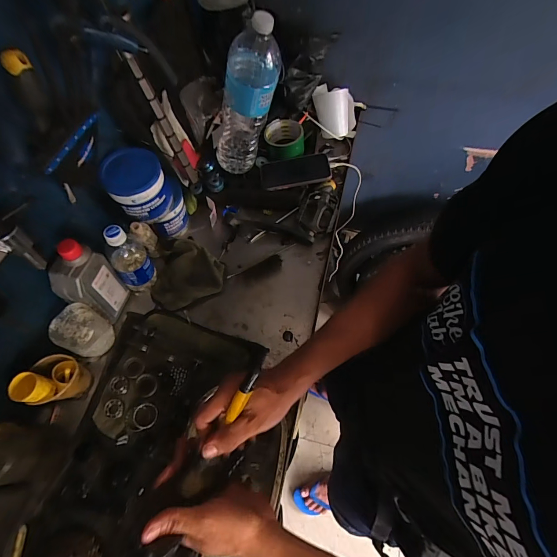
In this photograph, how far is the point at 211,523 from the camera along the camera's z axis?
324mm

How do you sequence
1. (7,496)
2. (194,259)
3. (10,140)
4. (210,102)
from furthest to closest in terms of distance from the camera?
(210,102) > (194,259) > (7,496) > (10,140)

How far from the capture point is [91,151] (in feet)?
1.628

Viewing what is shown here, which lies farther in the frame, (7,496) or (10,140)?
(7,496)

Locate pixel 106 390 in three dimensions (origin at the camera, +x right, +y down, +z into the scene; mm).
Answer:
(-295, 190, 545)

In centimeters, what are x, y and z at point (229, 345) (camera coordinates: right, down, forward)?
(-9.2, 12.3, 59.4)

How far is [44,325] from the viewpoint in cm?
50.8

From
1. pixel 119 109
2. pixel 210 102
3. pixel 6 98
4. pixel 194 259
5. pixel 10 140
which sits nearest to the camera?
pixel 10 140

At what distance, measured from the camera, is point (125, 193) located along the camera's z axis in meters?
0.540

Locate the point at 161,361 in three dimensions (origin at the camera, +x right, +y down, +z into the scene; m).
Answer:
(-0.208, 0.145, 0.566)

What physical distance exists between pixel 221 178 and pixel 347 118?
36.1 cm

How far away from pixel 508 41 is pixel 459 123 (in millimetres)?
203

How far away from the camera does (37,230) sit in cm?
45.7

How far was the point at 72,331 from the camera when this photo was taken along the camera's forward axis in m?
0.554

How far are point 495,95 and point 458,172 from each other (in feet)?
0.690

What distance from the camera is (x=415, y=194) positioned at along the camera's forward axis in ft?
3.634

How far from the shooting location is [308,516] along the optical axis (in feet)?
3.802

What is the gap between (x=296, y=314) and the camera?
2.062ft

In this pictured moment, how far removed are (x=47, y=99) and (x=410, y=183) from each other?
0.993 metres

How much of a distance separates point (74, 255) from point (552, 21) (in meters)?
1.147

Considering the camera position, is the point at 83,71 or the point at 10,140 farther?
the point at 83,71

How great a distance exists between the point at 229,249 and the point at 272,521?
487 millimetres

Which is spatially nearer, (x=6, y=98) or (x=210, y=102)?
(x=6, y=98)
